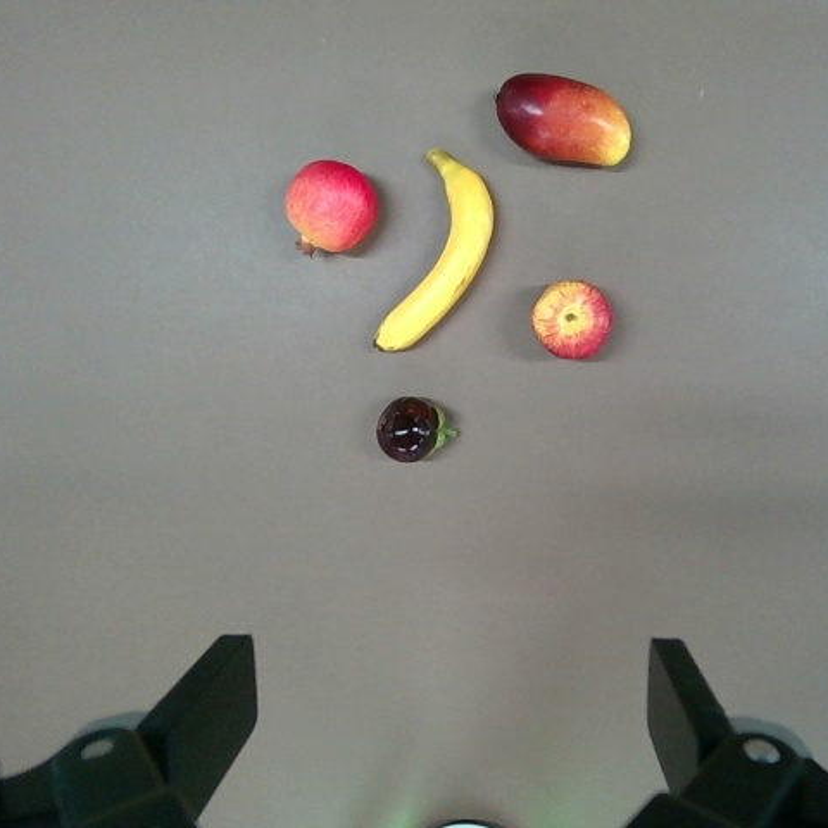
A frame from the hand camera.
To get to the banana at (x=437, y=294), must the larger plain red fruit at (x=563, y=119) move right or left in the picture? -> left
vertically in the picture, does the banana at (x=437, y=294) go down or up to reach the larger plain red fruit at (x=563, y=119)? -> up
